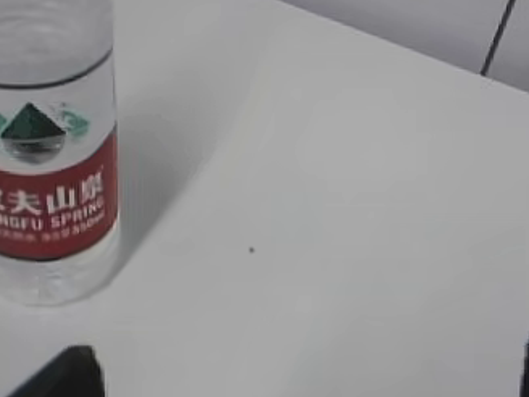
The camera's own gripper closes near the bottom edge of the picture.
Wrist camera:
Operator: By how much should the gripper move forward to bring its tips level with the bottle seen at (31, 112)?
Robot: 6 inches.
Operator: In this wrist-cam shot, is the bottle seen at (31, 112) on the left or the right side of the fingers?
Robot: Left.
